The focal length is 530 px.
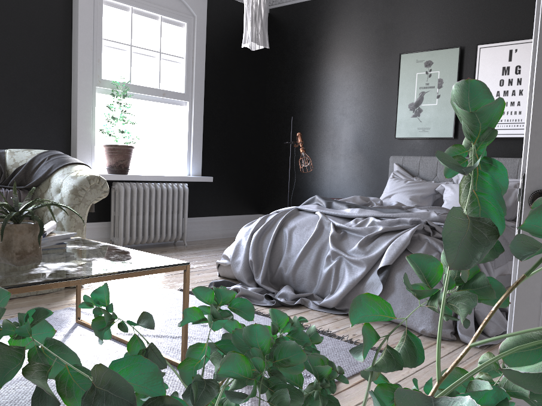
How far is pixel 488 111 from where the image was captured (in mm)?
272

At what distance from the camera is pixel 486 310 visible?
3666mm

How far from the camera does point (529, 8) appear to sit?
5.83 meters

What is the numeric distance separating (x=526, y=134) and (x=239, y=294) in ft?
9.18

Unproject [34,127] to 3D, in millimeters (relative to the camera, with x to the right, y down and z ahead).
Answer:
(-2529, -813, 5709)

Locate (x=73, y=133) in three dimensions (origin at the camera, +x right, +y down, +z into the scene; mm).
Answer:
(-2221, -785, 5983)

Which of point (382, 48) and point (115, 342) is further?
point (382, 48)

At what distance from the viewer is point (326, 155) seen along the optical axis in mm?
7639

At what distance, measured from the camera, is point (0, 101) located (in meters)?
5.43

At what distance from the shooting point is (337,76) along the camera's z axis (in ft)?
24.6

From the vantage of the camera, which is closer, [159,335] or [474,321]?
[159,335]

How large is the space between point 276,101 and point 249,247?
413cm

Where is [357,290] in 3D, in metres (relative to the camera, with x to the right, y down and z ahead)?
(0.65, 0.65, 3.95)

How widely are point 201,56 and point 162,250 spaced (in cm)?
268

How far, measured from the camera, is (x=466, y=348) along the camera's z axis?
0.83 ft

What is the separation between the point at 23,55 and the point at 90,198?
217 centimetres

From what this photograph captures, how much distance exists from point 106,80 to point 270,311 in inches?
239

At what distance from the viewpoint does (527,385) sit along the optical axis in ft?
0.85

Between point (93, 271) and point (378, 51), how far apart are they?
5.70 m

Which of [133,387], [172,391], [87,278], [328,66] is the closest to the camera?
[133,387]

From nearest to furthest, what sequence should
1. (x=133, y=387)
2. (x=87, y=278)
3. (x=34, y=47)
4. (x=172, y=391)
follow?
(x=133, y=387), (x=87, y=278), (x=172, y=391), (x=34, y=47)

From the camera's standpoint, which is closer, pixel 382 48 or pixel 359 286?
pixel 359 286

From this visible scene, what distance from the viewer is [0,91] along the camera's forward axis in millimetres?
5429
